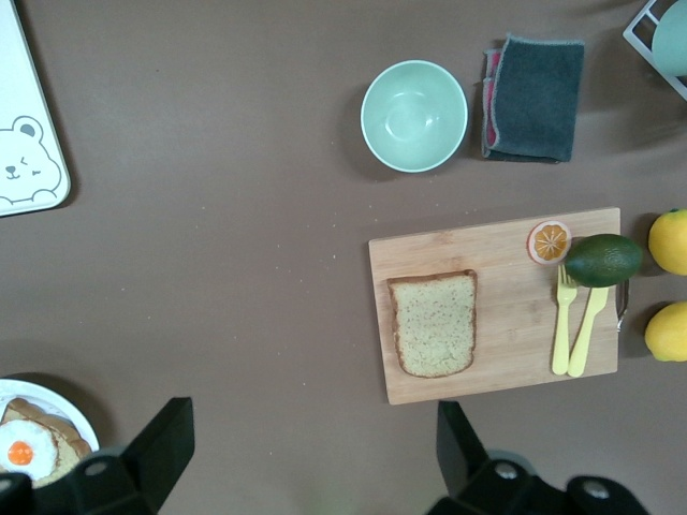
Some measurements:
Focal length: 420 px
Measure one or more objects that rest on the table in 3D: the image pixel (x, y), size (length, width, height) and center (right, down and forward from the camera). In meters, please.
1. folded dark cloth: [530, 90], [0.138, 0.116, 0.042], [0.225, -0.187, 0.490] m
2. mint green bowl: [414, 114], [0.117, 0.114, 0.049], [0.080, -0.162, 0.488] m

